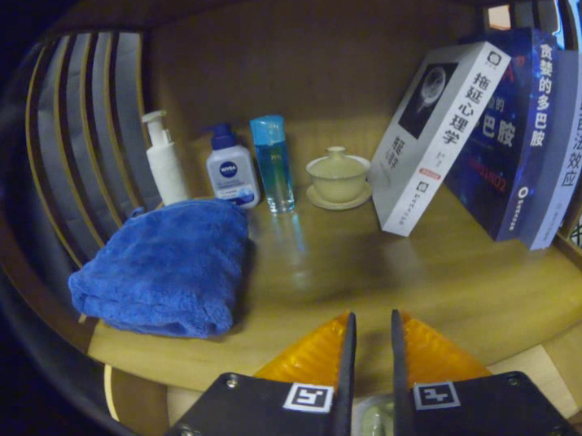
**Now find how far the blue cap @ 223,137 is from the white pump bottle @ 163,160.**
92mm

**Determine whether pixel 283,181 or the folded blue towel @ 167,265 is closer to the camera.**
The folded blue towel @ 167,265 is the nearer one.

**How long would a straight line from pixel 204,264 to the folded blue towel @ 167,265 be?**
approx 35mm

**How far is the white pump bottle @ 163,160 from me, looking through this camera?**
Estimated at 327mm.

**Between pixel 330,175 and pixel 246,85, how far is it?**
Roughly 204mm in a straight line.

